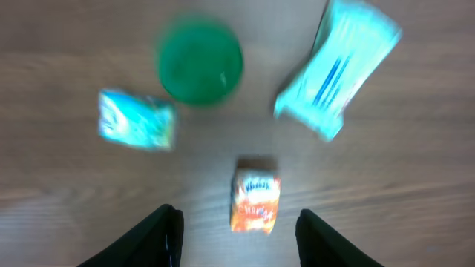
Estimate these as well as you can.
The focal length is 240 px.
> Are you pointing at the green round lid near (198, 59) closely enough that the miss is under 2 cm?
Nope.
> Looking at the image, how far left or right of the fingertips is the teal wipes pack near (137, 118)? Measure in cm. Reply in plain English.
The arm's lateral step to align the jaws with the teal wipes pack near (137, 118) is 10.1 cm left.
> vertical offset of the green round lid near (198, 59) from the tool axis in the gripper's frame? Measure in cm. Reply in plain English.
In the tool frame, the vertical correction needed to align with the green round lid near (198, 59) is 4.4 cm up.
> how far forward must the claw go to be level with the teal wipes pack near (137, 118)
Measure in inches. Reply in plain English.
In the pointing direction, the distance still to close between the jaws and the teal wipes pack near (137, 118) is 6.0 in.
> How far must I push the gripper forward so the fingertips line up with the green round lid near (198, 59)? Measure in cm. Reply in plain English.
The remaining forward travel before the fingers are even with the green round lid near (198, 59) is 10.8 cm.
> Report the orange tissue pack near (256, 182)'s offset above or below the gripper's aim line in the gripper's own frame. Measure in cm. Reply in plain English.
For the arm to point straight at the orange tissue pack near (256, 182), its up/down shift in the end effector's frame is 8.5 cm down.
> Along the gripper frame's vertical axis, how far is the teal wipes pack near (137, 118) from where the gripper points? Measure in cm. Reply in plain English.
The up/down move of the end effector in its own frame that lines it up with the teal wipes pack near (137, 118) is 2.0 cm down.
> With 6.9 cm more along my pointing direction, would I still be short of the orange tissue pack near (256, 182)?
Yep.
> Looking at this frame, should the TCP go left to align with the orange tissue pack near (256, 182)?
Nope.
